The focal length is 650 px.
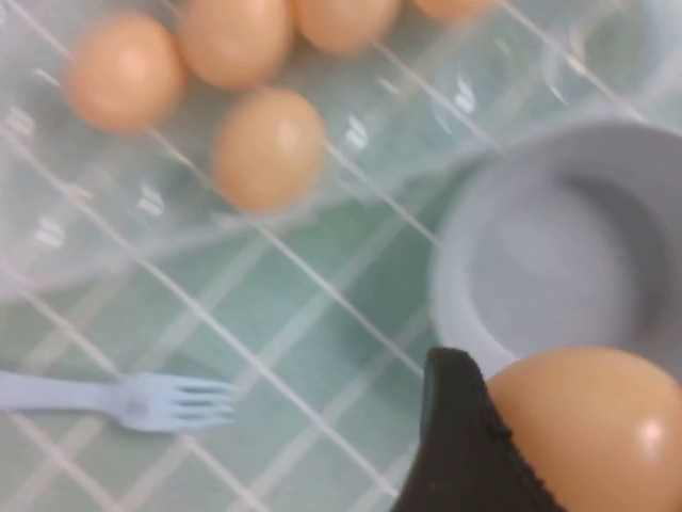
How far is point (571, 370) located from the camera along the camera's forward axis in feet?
0.369

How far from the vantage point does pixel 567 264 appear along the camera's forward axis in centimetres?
27.5

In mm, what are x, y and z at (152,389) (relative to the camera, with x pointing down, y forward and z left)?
(56, 287, 84)

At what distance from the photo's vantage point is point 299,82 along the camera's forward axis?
28.7cm

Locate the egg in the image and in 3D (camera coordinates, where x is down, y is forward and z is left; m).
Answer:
(597, 427), at (0.026, 0.104, -0.040)

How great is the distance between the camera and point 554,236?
0.903 ft

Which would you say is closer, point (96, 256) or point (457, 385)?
point (457, 385)

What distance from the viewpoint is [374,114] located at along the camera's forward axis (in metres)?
0.286

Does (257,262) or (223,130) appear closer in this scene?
(223,130)

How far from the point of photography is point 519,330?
0.912ft

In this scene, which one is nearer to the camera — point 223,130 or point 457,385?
point 457,385

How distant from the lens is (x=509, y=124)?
280 mm

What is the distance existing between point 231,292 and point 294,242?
37mm

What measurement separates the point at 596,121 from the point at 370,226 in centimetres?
10.0

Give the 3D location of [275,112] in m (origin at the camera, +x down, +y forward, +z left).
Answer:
(-0.058, 0.249, 0.026)

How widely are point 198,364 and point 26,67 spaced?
15.7 cm

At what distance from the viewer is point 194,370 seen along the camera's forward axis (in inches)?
11.67

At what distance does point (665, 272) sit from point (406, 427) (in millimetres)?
126
